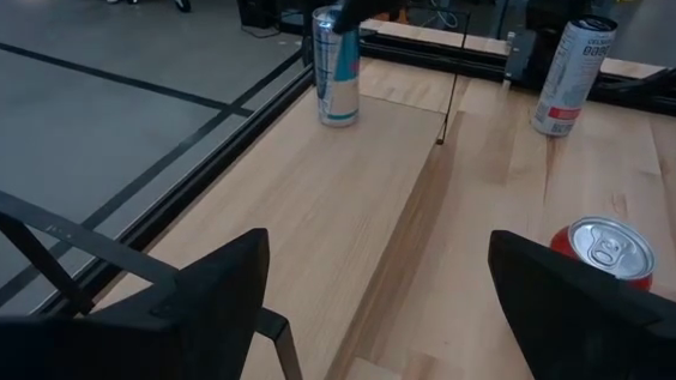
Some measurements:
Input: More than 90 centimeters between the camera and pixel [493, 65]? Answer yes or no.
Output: No.
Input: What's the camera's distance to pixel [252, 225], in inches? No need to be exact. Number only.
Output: 15
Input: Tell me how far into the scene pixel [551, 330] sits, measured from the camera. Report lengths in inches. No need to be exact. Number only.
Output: 3
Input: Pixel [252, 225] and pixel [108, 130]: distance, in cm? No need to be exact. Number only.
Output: 219
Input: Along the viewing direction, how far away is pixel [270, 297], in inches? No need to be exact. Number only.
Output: 13
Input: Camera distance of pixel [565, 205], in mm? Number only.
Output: 454
